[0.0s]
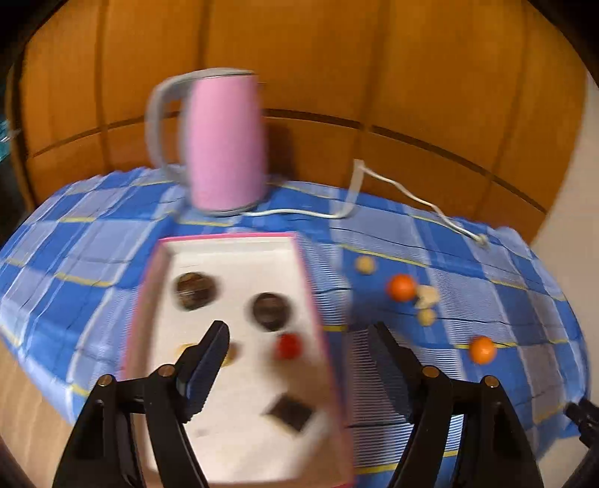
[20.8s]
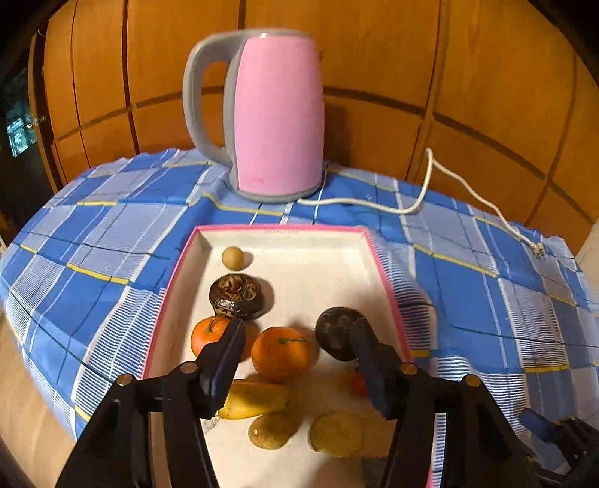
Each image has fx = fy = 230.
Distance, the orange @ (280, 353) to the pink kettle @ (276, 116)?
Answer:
24.8cm
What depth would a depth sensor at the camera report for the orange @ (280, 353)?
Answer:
13.9cm
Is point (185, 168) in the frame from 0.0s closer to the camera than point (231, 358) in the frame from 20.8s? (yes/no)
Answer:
no
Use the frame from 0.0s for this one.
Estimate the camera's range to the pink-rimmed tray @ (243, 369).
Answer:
19.9cm
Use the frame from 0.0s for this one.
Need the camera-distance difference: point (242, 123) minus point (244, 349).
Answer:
7.3cm
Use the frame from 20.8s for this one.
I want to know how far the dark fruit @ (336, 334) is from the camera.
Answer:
16.0cm
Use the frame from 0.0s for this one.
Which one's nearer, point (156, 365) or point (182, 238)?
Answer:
point (156, 365)
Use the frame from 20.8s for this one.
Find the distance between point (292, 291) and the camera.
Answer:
21.4cm
